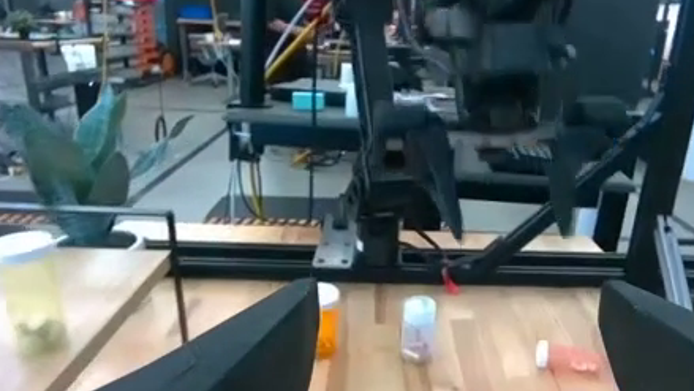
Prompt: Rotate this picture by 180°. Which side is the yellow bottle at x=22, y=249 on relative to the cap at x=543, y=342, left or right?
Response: right

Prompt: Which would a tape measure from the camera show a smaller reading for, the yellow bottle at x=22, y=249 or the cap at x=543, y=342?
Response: the yellow bottle

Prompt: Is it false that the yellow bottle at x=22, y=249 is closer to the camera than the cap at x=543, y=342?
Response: no

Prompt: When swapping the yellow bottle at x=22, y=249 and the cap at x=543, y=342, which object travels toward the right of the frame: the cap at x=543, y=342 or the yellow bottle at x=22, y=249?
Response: the yellow bottle

